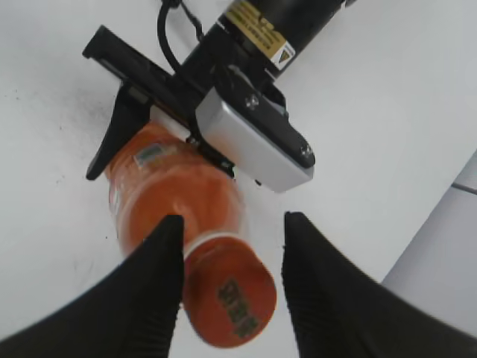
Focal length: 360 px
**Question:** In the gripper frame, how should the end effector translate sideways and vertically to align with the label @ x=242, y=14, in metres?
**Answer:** right by 0.006, then up by 0.064

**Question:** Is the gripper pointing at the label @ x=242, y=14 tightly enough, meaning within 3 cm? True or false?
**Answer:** False

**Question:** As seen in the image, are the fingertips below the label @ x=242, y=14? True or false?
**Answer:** True

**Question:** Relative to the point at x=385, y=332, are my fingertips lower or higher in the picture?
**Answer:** Higher

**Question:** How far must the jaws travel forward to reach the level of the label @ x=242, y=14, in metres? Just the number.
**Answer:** 0.140

